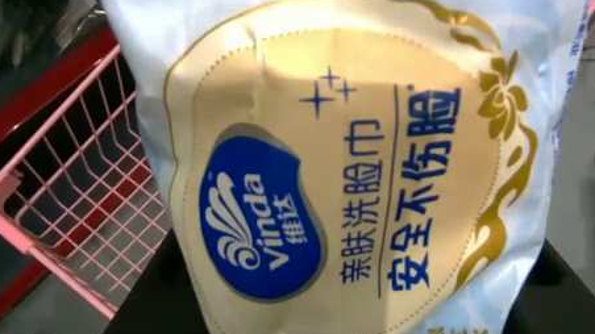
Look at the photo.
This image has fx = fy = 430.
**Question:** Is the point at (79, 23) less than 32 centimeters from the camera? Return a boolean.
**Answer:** False

